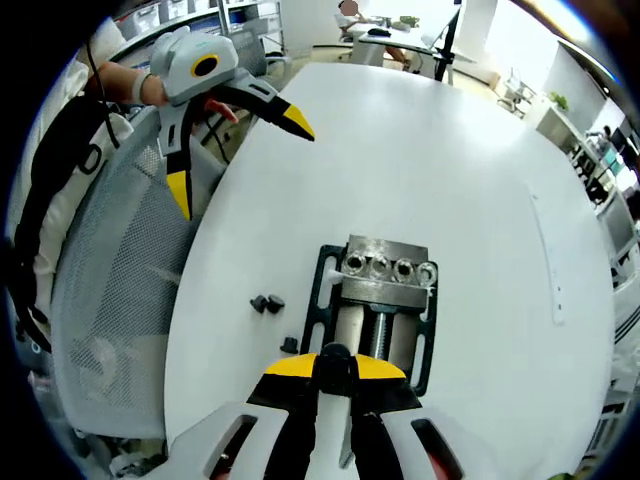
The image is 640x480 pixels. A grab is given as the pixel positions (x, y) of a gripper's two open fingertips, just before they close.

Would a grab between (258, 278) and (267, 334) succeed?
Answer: Yes

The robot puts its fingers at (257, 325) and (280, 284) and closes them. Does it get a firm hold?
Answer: Yes

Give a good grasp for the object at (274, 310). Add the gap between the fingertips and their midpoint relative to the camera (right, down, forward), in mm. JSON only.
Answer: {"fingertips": [[267, 286], [271, 323]], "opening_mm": 40, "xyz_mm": [-64, 53, 214]}

